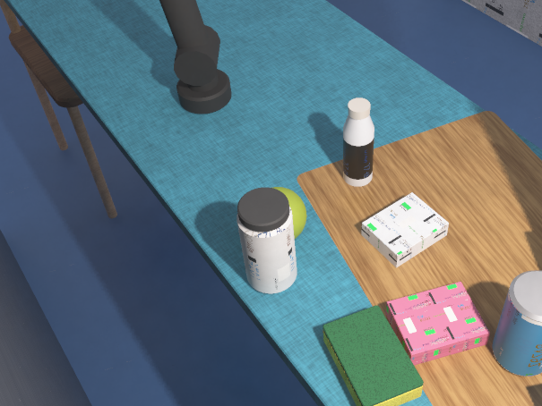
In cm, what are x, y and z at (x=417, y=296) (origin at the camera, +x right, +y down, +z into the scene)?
(17.8, 11.4, 84.8)

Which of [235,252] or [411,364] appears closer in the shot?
[411,364]

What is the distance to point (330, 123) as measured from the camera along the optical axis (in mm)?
1114

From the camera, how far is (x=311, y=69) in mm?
1213

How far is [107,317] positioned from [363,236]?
1081mm

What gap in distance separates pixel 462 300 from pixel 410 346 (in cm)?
9.3

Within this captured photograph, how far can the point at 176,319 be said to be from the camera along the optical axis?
181.6cm

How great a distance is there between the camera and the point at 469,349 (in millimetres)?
825

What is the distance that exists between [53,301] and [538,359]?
1434 mm

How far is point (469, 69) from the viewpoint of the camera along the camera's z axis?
241.4 centimetres

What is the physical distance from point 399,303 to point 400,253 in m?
0.078

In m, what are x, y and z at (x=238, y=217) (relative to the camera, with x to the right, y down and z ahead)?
(-0.039, 0.018, 0.830)

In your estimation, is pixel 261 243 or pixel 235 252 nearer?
pixel 261 243

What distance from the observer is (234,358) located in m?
1.727

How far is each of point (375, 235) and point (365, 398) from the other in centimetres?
23.5

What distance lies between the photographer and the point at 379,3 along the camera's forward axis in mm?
2735

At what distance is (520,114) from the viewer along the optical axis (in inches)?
88.23

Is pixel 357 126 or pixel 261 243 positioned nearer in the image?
pixel 261 243

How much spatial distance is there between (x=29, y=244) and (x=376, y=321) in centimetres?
146.8

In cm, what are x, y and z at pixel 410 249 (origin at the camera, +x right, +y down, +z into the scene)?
(18.2, 6.0, 90.4)

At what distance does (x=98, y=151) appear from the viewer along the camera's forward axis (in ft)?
7.480
